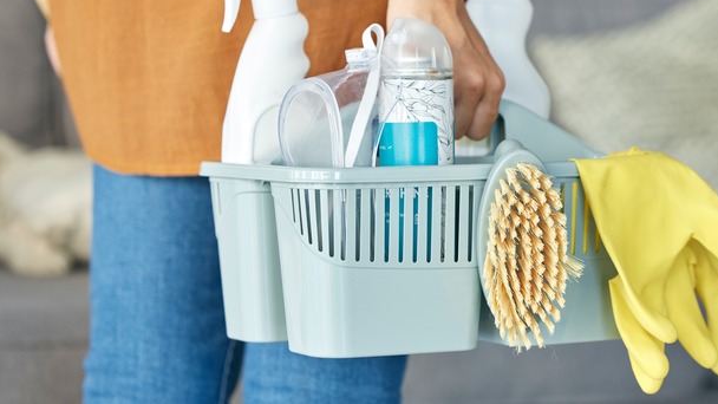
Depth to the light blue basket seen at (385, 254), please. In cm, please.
Roughly 120.1 cm.
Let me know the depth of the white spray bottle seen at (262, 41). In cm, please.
Roughly 125.7 cm.
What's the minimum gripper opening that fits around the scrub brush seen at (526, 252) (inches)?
Roughly 2.6 in.
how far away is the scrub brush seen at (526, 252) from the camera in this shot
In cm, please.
Roughly 117.7 cm.
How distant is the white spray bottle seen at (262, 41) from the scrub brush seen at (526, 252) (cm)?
Roughly 26.5 cm.
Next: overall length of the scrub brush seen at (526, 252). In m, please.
Roughly 0.146 m.
